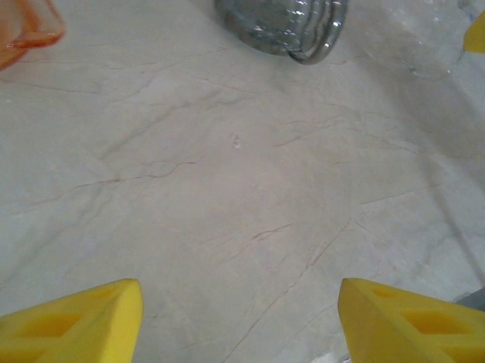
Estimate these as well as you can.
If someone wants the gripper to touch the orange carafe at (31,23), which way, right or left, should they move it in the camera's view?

left

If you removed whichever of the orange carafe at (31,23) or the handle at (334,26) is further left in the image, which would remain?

the handle

